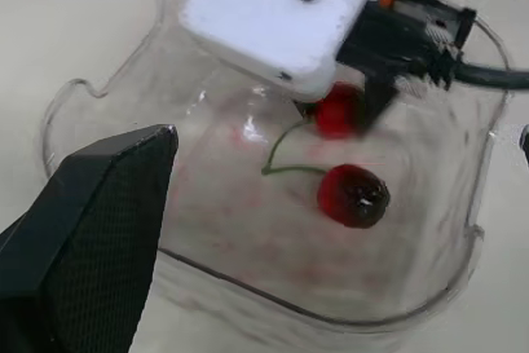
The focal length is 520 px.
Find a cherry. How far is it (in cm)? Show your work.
Location: (352, 197)
Edges: (322, 179), (384, 213)
Size in the image = √((384 - 322)² + (213 - 179)²) = 71 px
Physical size ≈ 3.2 cm
Distance = focal length × physical size / size in the image = 520 × 3.2 / 71 = 23.4 cm
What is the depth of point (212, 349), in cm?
20.0
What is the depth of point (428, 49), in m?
0.138
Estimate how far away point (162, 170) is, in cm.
9.4
